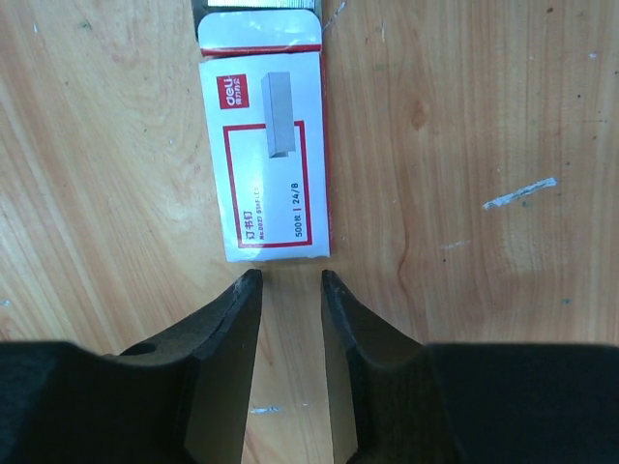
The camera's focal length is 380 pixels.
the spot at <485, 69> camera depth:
12.3 cm
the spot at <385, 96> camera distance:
12.8 cm
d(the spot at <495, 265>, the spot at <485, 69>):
7.2 cm
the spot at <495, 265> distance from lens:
14.6 cm
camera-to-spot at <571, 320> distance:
15.2 cm
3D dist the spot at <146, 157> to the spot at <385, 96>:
8.9 cm
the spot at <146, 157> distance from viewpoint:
13.9 cm
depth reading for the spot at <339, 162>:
13.6 cm
